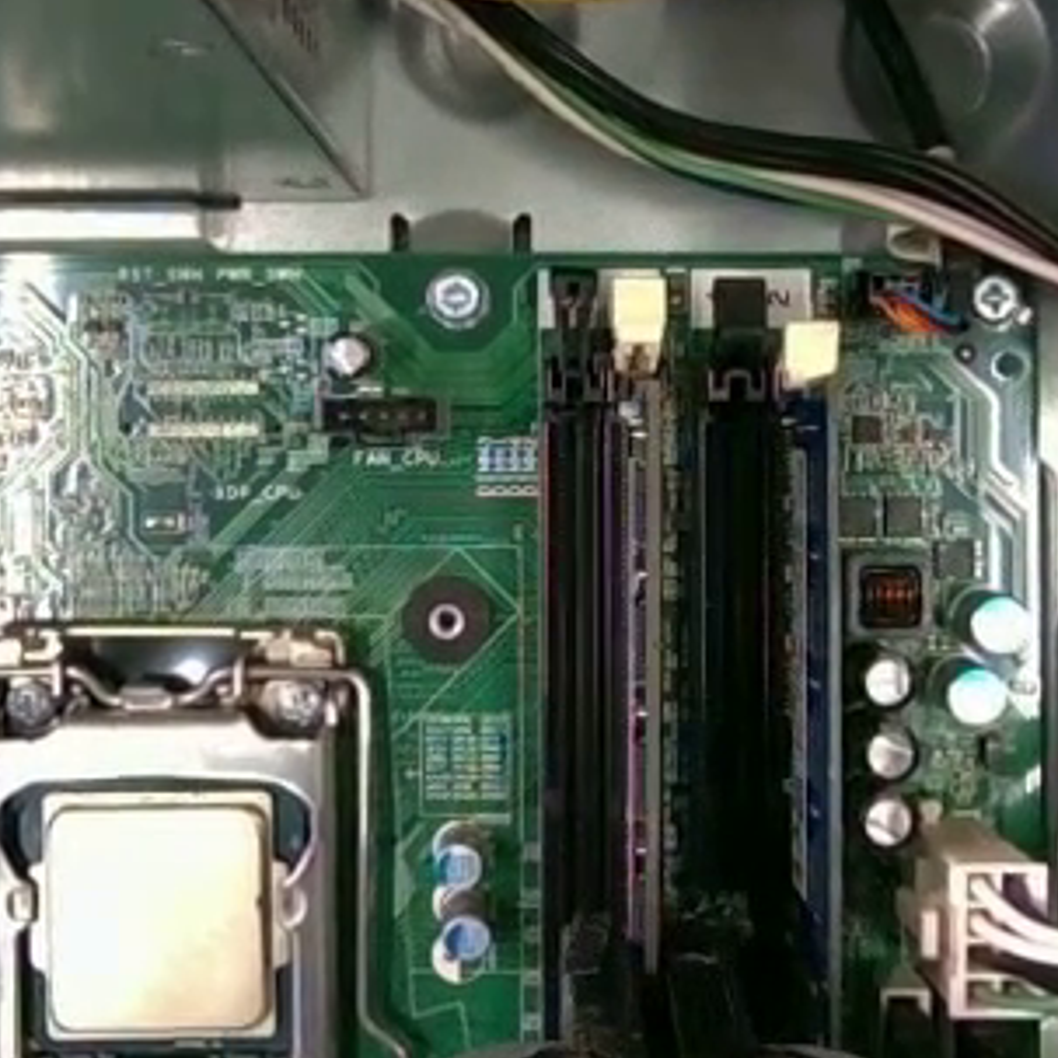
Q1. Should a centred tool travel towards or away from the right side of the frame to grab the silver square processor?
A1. away from

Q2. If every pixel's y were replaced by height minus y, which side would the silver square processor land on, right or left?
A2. left

